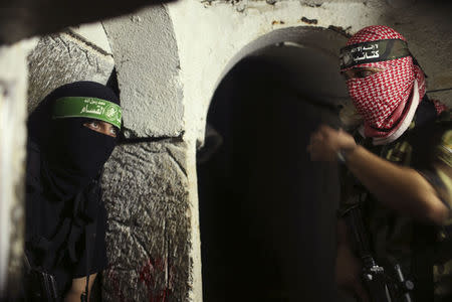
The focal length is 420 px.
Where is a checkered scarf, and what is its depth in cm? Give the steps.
Location: (384, 86)
Opposite edges: (384, 26), (384, 137)
Span in pixels = 137 - 26 = 111 px
True span ≈ 31.5 cm
Depth = focal length * true span / span in pixels = 420 * 31.5 / 111 = 119.2 cm
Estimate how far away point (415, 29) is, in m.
1.383
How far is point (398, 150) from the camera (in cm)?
117.8
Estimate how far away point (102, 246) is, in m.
1.321
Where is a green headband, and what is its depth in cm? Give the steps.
Location: (373, 52)
Opposite edges: (340, 57), (407, 46)
Span in pixels = sqrt((407 - 340)^2 + (57 - 46)^2) = 68 px
True span ≈ 19.5 cm
Depth = focal length * true span / span in pixels = 420 * 19.5 / 68 = 120.4 cm
